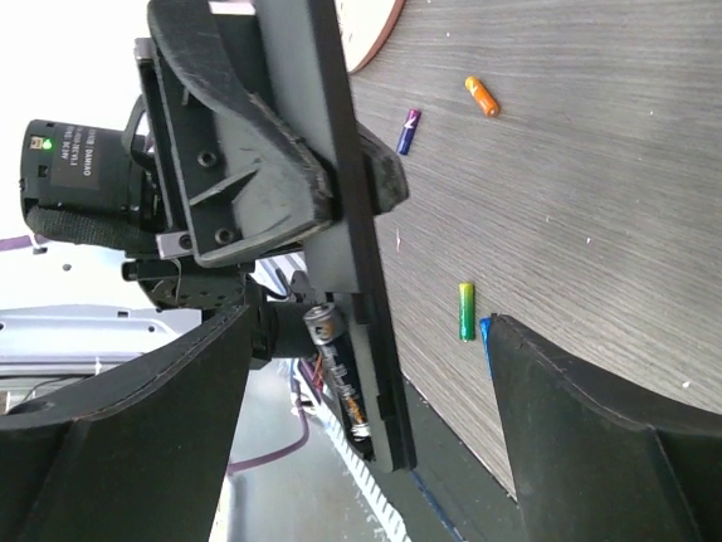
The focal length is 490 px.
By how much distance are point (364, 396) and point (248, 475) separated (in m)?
0.661

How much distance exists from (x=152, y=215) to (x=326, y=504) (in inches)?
15.07

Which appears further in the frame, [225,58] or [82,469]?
[225,58]

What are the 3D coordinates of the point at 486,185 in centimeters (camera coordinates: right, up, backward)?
(9.4, 6.4, -36.6)

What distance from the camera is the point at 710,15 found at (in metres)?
0.239

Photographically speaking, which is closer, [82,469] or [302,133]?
[82,469]

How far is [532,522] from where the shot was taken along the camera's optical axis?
0.349ft

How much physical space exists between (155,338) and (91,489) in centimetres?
39.8

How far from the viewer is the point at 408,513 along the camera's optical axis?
0.407 meters

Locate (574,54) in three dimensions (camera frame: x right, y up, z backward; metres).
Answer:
(0.138, 0.140, -0.308)

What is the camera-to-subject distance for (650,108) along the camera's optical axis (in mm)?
263

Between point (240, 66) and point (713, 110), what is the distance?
227 millimetres

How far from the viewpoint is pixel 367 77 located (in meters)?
0.534

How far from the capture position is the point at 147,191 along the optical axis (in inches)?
10.12

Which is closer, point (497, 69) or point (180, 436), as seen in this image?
point (180, 436)

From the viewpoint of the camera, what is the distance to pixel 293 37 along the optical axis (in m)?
0.131

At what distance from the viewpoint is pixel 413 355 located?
0.422 m
